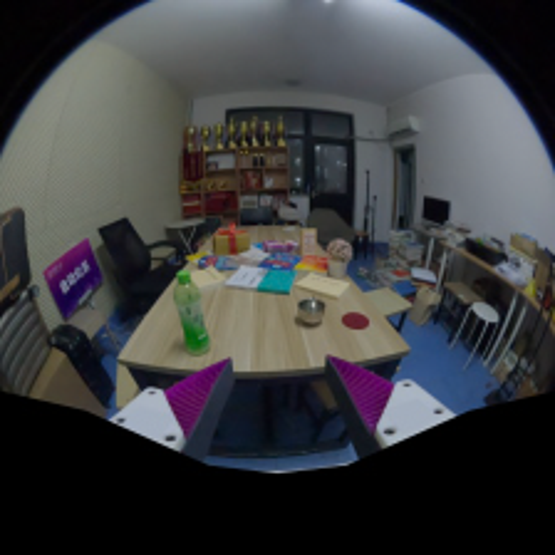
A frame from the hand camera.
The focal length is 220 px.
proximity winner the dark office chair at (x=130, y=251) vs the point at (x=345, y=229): dark office chair at (x=130, y=251)
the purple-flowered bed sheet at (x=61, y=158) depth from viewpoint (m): Not in the image.
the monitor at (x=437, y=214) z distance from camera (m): 2.2
